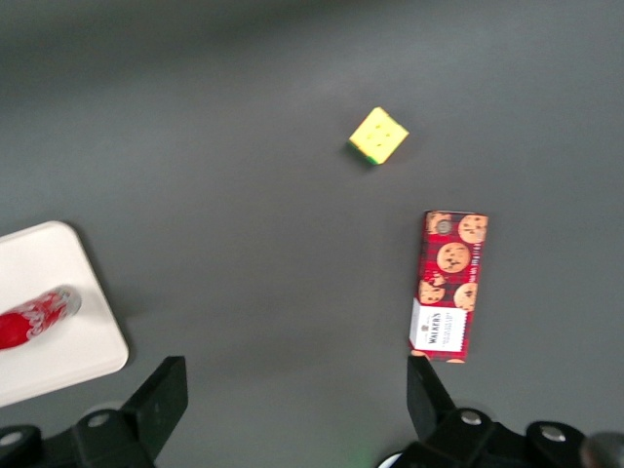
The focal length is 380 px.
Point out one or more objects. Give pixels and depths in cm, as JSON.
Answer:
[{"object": "pale pinkish tray", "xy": [55, 362], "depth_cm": 63.3}, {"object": "coke bottle", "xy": [34, 318], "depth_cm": 51.5}, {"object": "red cookie box", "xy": [450, 286], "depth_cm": 57.5}, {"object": "colour cube", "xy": [378, 136], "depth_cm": 51.6}]

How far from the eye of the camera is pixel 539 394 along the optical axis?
0.659 meters

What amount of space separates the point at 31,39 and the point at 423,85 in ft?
1.884

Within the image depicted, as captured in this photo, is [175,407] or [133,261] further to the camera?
[133,261]

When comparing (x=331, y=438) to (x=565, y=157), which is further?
(x=331, y=438)

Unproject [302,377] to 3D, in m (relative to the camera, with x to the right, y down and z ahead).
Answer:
(-0.024, 0.247, 0.646)

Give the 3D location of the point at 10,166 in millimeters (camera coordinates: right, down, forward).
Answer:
(-471, -105, 572)

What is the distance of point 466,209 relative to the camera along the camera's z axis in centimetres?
59.4

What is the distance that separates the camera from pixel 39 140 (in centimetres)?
56.5

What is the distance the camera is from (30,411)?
65.2 centimetres

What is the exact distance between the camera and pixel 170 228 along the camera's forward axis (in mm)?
593

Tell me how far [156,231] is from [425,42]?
500 millimetres

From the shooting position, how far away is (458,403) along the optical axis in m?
0.660

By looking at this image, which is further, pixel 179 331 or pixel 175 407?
pixel 179 331

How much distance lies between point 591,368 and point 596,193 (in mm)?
307

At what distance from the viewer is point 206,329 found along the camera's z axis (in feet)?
2.056

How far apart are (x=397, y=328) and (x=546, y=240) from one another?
11.07 inches

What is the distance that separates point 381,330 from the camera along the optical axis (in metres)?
0.631
